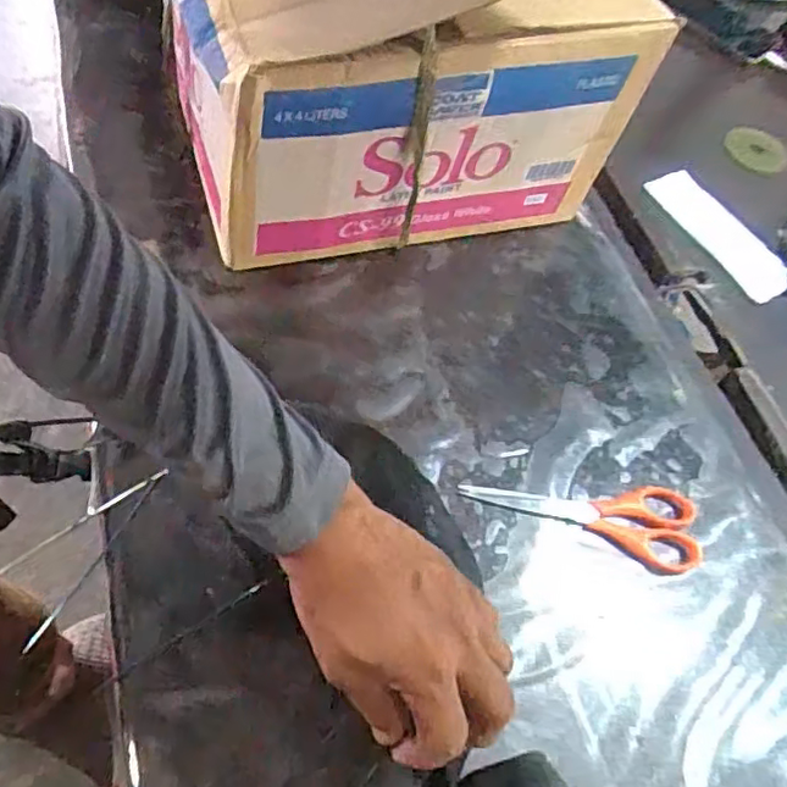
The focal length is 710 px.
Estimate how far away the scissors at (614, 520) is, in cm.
54.7
